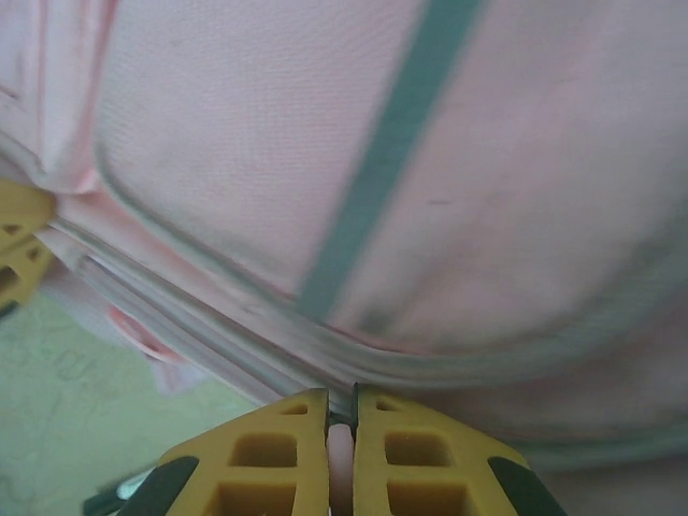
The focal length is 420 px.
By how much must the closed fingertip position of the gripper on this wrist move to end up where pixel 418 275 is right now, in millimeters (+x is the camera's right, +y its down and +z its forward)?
(18, -29, 7)

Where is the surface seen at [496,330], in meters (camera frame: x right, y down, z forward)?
(0.035, 0.017, 0.096)

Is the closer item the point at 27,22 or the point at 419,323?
the point at 419,323

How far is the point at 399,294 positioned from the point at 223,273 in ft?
0.177

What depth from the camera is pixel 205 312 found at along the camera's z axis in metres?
0.130

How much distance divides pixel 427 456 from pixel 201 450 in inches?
1.48

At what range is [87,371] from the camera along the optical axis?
10.91 inches

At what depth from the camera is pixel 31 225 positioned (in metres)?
0.158

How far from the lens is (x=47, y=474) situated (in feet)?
0.985

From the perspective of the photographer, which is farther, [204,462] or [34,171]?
[34,171]

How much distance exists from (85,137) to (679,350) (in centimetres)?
18.2

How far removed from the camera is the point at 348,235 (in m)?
0.106

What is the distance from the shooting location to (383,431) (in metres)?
0.072

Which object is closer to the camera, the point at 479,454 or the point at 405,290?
the point at 479,454

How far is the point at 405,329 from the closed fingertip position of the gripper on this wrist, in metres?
0.024

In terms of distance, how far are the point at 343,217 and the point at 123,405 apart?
0.741 ft

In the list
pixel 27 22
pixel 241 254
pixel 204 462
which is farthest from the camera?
pixel 27 22

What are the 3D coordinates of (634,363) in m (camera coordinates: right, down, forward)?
(0.061, 0.023, 0.088)

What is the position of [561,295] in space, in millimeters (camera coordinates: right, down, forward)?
(47, 8, 90)

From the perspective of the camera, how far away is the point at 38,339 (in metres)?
0.311

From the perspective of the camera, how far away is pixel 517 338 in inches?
3.69

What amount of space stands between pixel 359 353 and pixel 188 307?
59 mm

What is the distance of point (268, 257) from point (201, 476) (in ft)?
0.217

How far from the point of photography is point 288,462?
0.238 ft

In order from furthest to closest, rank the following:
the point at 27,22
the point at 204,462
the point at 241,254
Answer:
1. the point at 27,22
2. the point at 241,254
3. the point at 204,462

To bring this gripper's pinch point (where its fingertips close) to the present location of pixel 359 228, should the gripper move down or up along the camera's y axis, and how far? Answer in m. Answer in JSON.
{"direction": "up", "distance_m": 0.041}

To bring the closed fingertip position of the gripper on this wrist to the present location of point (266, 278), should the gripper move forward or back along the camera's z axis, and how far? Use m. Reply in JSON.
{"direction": "forward", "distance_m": 0.025}
